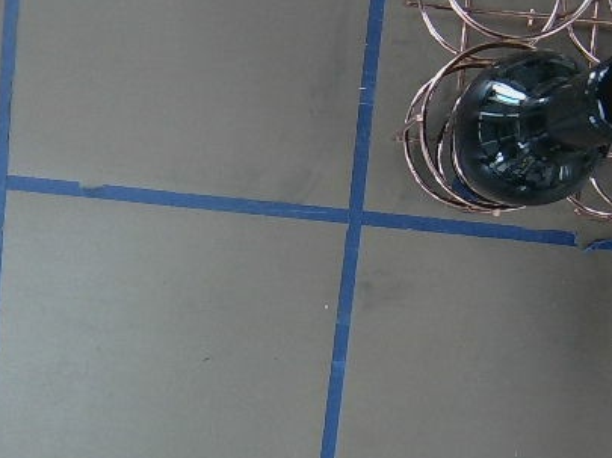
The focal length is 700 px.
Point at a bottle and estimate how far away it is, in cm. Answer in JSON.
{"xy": [538, 118], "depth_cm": 27.9}
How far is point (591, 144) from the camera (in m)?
0.25
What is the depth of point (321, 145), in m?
0.48
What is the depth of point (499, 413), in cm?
49.7
